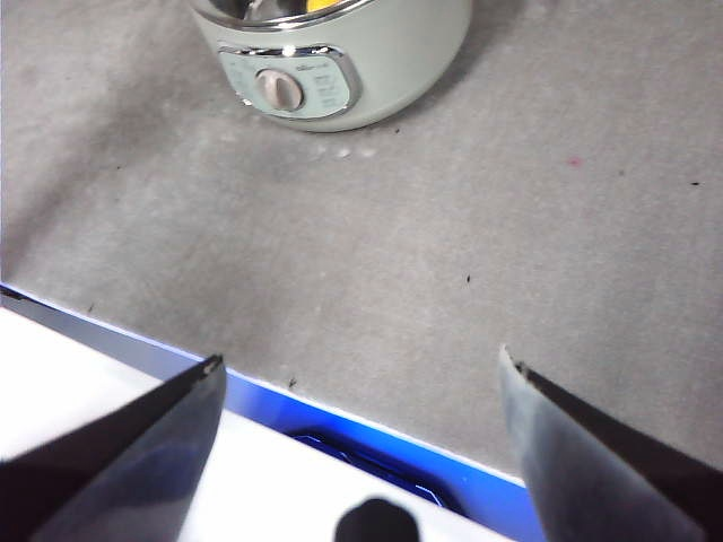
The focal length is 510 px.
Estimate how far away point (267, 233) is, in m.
0.461
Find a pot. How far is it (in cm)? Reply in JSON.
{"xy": [373, 58], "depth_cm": 40.0}
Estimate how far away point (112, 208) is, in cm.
51.2
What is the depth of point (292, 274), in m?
0.437
